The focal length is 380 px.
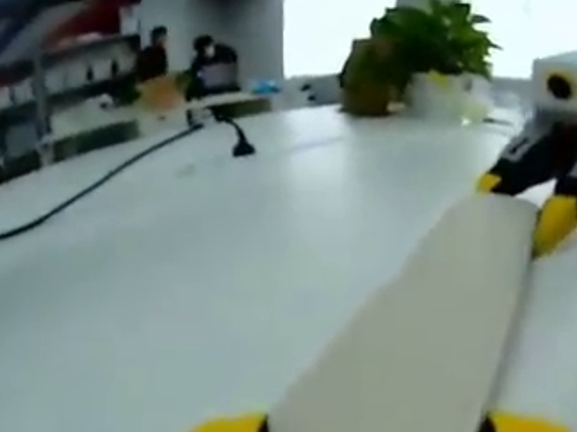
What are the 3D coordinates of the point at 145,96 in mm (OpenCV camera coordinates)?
(-1189, -953, 2747)

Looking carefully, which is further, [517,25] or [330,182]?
[517,25]

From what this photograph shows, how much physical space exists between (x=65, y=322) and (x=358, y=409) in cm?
18.9

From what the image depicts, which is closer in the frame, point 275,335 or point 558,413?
point 558,413

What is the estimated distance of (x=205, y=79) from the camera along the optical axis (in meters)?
3.35

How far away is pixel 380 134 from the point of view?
0.71 metres

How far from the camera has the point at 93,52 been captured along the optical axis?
3934mm

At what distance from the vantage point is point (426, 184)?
0.38m

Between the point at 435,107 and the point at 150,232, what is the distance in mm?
825

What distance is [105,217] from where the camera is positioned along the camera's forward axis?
36.8 centimetres

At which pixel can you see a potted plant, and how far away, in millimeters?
[430,45], 888 millimeters

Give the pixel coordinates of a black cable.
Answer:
(66, 205)

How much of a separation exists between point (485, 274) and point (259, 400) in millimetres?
113

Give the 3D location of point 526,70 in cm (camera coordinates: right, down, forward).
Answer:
(153.2, -105.4, 201.9)

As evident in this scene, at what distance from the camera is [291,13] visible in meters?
3.85

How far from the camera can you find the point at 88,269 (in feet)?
0.84

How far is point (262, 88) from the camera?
3.38 m

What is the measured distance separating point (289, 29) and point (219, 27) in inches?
52.77

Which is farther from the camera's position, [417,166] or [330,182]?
[417,166]

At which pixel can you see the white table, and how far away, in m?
(120, 296), 0.218 m
